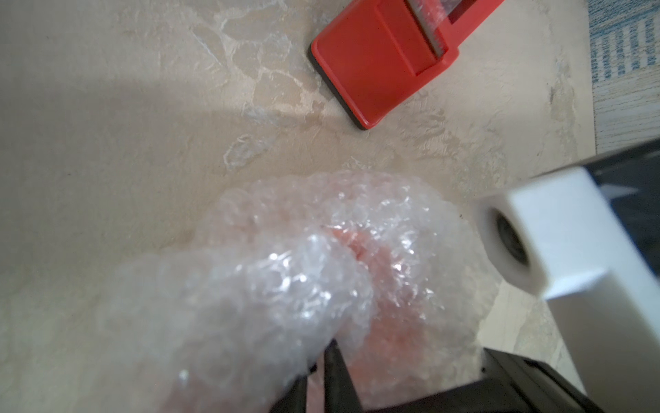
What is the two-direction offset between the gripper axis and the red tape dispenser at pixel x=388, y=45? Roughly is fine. Shift 3 centimetres right and 10 centimetres up.
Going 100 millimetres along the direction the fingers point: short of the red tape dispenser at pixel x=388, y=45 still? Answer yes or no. No.
